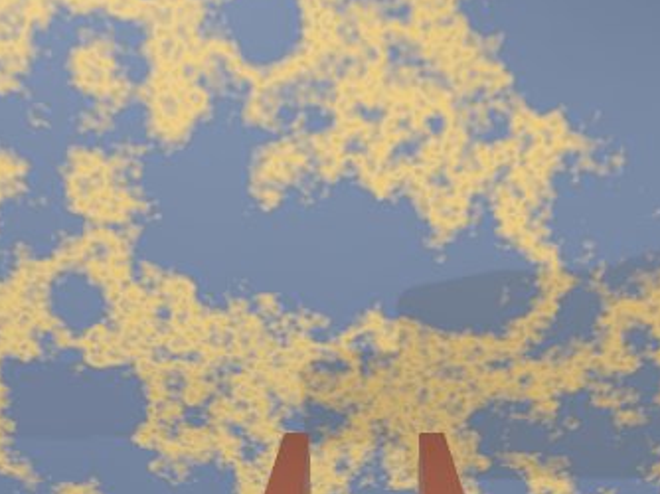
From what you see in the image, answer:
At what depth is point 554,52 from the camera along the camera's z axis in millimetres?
134

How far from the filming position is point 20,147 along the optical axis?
0.480 feet

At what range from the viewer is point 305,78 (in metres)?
0.138

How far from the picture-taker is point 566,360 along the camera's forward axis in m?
0.166

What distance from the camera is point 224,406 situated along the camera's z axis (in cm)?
17.5

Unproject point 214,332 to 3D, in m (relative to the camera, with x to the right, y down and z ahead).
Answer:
(-0.025, 0.019, 0.165)

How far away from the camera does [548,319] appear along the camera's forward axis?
16.1 cm

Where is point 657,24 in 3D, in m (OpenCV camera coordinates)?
(0.059, -0.040, 0.130)

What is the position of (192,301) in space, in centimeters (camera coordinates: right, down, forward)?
(-3.0, 1.2, 16.2)

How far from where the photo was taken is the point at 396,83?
5.41 inches

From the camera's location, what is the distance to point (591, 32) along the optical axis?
132mm

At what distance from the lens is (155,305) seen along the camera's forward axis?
16.2cm
